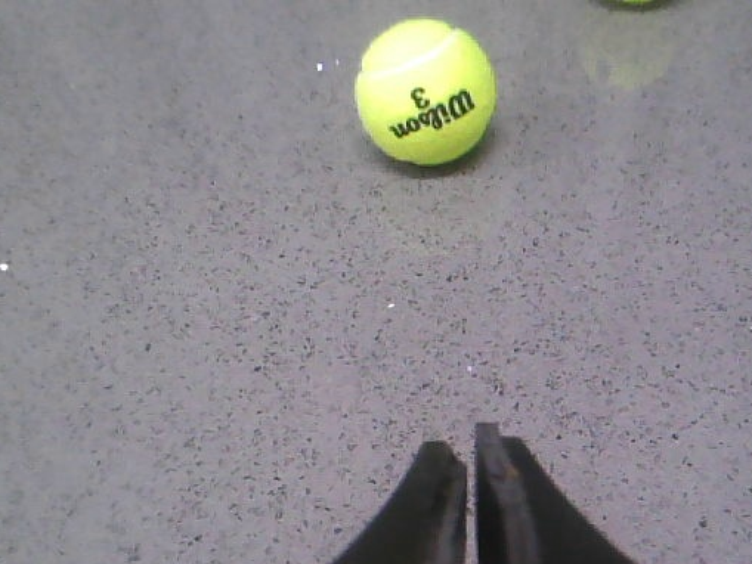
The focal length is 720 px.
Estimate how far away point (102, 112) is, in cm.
42.0
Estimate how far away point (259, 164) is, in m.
0.378
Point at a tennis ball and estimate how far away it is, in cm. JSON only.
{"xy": [426, 81], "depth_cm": 32.6}
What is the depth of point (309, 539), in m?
0.239
